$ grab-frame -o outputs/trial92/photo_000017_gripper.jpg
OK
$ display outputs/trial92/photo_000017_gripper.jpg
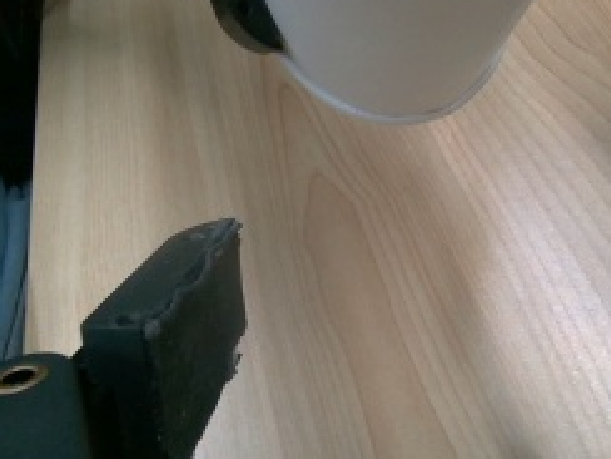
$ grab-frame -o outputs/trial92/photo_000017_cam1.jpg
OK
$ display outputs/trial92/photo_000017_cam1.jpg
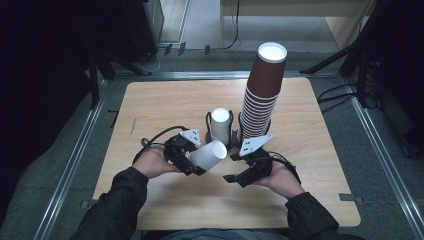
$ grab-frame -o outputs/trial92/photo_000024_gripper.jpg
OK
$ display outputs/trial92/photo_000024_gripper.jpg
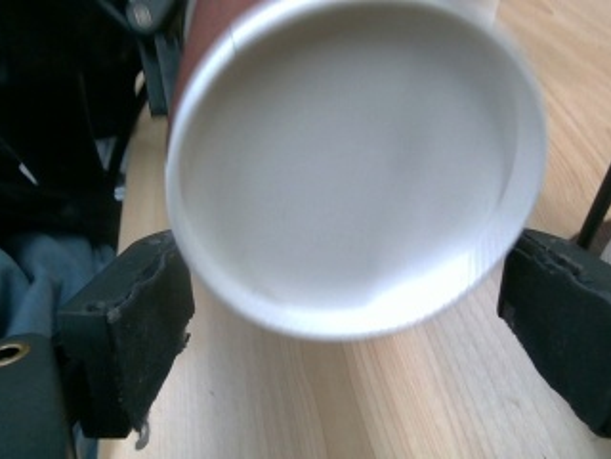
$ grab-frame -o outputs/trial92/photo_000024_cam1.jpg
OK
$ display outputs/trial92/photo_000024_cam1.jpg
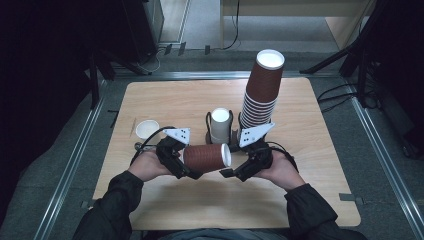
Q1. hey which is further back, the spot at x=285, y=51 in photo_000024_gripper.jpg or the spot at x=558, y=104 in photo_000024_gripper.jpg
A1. the spot at x=558, y=104 in photo_000024_gripper.jpg

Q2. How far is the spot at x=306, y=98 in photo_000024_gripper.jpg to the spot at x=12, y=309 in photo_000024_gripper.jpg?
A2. 264 millimeters

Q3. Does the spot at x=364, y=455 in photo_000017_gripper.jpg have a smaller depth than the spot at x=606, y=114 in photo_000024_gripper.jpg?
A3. yes

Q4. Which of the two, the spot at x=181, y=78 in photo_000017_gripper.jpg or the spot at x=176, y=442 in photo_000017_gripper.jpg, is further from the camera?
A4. the spot at x=181, y=78 in photo_000017_gripper.jpg

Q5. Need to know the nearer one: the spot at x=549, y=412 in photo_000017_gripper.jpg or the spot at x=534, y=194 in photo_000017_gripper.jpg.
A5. the spot at x=549, y=412 in photo_000017_gripper.jpg

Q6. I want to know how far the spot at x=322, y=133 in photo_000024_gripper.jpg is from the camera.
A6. 64 millimeters

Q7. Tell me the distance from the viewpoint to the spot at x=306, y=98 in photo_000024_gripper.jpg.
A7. 61 millimeters

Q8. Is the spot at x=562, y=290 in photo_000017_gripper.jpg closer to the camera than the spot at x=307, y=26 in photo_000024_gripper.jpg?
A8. no

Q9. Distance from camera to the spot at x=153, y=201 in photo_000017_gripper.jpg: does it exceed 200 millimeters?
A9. yes

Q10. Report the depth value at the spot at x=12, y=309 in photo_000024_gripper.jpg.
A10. 248 millimeters

